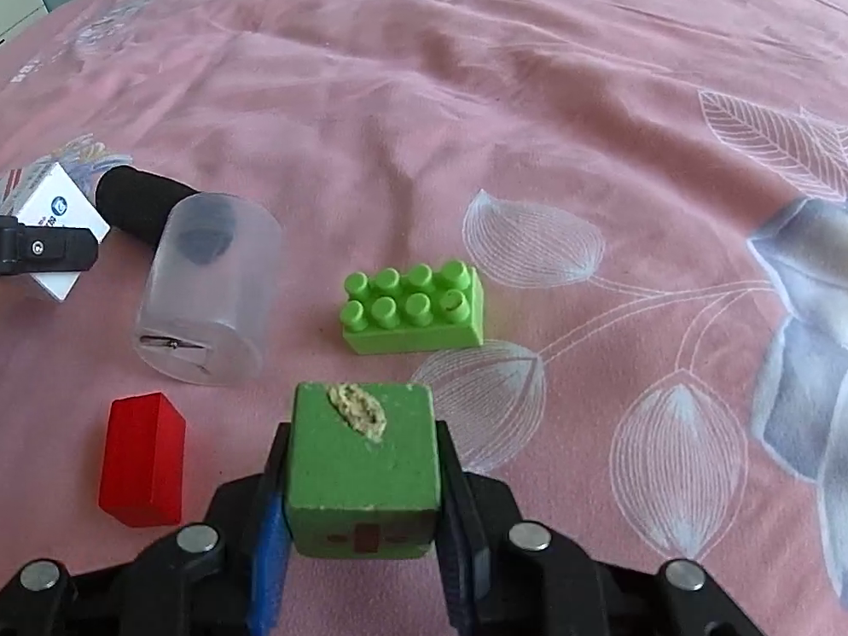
Jaw opening for the green wooden cube at [363, 463]?
Somewhere near 2.9 centimeters.
Who's closer to the camera, the pink flowered bedspread at [537, 54] or the green toy brick at [414, 310]?
The green toy brick sits closer.
How far apart, point to point, are the green wooden cube at [363, 463] and the red block at [142, 459]?
Roughly 8.5 centimeters in a straight line.
